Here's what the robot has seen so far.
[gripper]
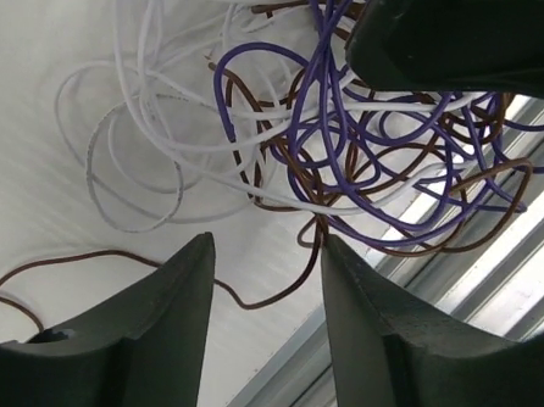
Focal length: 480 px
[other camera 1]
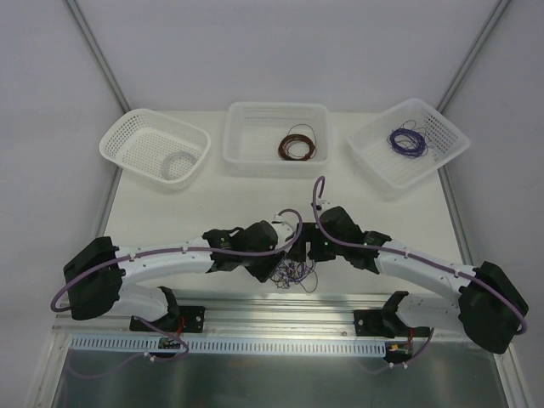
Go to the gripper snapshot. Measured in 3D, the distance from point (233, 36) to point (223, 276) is 9.3 cm.
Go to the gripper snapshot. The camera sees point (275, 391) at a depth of 21.6 cm.
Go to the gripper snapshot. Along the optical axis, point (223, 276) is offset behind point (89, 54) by 3.5 cm.
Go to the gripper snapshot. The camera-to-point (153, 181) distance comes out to 17.5 cm.
